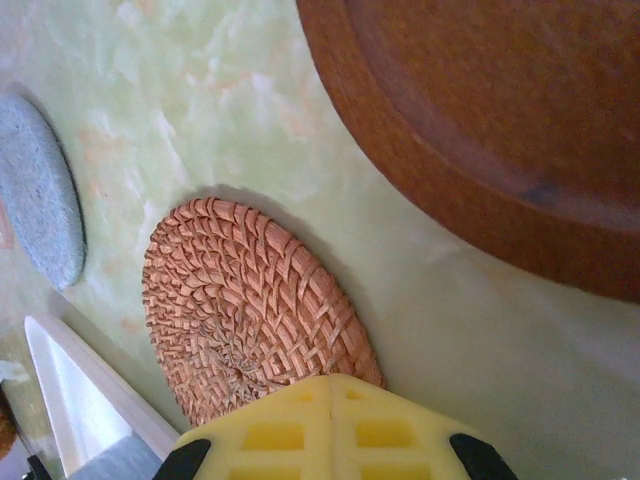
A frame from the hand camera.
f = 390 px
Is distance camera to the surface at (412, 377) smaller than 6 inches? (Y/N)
Y
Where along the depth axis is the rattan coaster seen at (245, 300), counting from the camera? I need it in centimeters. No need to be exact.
11
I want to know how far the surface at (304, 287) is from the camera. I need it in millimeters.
92
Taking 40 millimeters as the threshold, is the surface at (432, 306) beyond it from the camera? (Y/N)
Y
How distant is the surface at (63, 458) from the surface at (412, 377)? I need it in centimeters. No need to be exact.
35
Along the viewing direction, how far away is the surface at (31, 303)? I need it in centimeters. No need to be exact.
30
